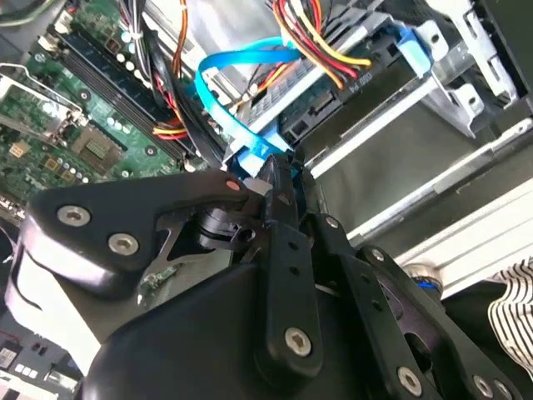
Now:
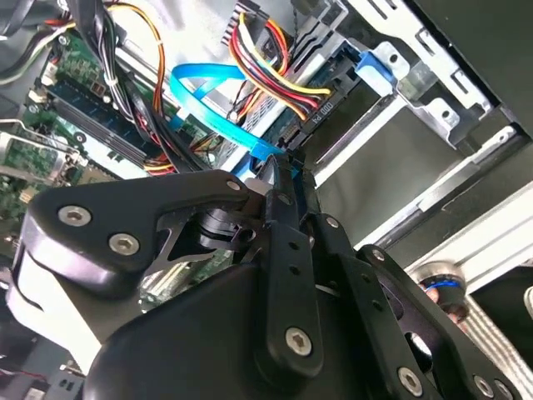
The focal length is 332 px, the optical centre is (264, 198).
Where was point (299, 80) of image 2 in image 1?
[340, 49]
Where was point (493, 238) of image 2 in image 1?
[472, 246]
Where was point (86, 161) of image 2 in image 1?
[87, 120]
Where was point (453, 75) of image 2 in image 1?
[489, 60]
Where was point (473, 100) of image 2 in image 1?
[502, 88]
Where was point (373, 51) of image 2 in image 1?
[417, 28]
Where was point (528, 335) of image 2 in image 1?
[486, 347]
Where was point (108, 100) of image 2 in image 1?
[122, 59]
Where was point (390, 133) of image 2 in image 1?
[398, 128]
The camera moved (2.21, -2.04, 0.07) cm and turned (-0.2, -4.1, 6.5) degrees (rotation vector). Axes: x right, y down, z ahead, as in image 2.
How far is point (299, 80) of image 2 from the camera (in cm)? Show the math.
Same point in image 1: (340, 49)
Lens distortion: small
Without the rotation = (340, 49) rotated by (0.2, 4.1, -6.5) degrees = (348, 36)
Parallax in x = 348 − 299 = 49 px
Pixels from centre = 348 − 264 = 84 px
Depth = (focal length × move right − pixels from centre × move ahead) / parallax = (332 × 2.21 − 84 × 0.07) / 49 = (733.72 − 5.88) / 49 = 727.84 / 49 = 14.9 cm
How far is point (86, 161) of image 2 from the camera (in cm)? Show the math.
Same point in image 1: (87, 120)
Lens distortion: small
Without the rotation = (87, 120) rotated by (0.2, 4.1, -6.5) degrees = (109, 140)
Parallax in x = 109 − 86 = 23 px
Pixels from centre = 109 − 264 = -155 px
Depth = (focal length × move right − pixels from centre × move ahead) / parallax = (332 × 2.21 − (-155) × 0.07) / 23 = (733.72 − (-10.85)) / 23 = 744.57 / 23 = 32.4 cm
